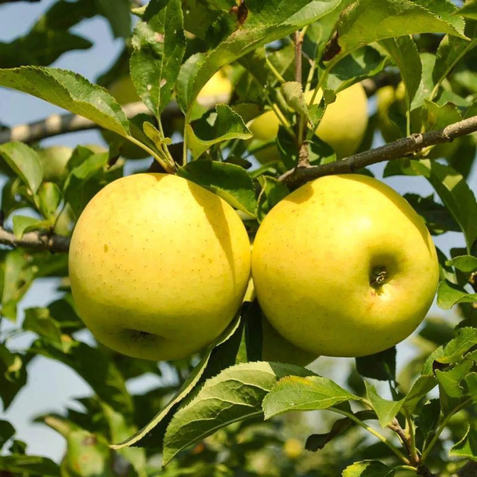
Operator: How long does the pair of yellow apples measure from end to end? Round it.
Robot: Around 15 centimetres
Operator: Set the gripper width for the golden delicious apple seen at 158,265: how wide is it? Round it.
Robot: Around 8 centimetres
Operator: Give your best guess for how wide the yellow apple seen at 345,267 is. Round it.
Robot: Around 8 centimetres
Operator: What distance separates the pair of yellow apples from the camera? Round it.
Robot: Around 43 centimetres
Operator: I'd like to know the distance between the yellow apple seen at 345,267 and the golden delicious apple seen at 158,265. Round it.
Robot: Around 7 centimetres
